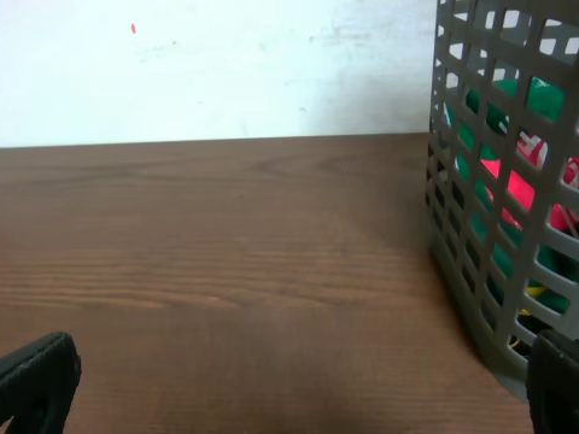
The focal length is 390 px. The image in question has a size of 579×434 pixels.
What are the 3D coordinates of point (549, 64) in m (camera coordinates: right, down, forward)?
(0.106, -0.062, 0.165)

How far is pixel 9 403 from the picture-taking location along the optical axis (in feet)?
0.22

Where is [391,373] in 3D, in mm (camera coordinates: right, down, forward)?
(70, 108, 275)

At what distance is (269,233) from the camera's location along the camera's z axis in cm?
40.9

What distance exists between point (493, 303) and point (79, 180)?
0.50 meters

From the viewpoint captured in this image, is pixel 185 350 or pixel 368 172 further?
pixel 368 172

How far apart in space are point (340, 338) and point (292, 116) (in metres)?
0.39

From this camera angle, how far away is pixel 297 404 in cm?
25.5

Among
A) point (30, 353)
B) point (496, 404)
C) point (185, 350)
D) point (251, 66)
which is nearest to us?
point (30, 353)

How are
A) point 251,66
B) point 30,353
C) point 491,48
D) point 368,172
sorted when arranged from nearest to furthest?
point 30,353, point 491,48, point 368,172, point 251,66

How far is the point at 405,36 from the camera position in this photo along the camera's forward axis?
54.4 centimetres

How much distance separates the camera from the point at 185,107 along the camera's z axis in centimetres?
58.8

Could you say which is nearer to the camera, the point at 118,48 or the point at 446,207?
the point at 446,207

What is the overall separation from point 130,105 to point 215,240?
0.31 meters

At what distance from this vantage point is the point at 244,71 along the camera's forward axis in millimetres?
561

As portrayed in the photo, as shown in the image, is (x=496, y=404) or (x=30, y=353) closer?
(x=30, y=353)

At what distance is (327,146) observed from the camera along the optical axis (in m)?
0.59

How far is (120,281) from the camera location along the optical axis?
0.35 metres

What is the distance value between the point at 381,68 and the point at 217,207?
1.040 ft

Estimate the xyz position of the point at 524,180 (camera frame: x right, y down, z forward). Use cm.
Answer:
(12.3, -1.9, 21.3)

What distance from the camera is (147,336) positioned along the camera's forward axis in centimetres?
29.9

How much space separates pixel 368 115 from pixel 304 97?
0.338 ft

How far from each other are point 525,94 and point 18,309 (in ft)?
1.28
